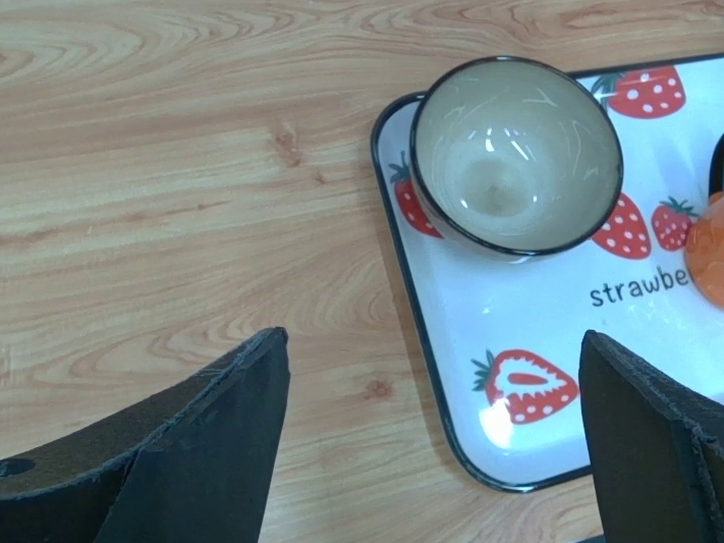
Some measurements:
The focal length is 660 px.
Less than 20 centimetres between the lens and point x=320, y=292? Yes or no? no
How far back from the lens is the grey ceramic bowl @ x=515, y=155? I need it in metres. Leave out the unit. 0.435
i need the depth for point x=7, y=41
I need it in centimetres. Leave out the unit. 44.9
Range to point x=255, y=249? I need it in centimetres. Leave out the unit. 42.1
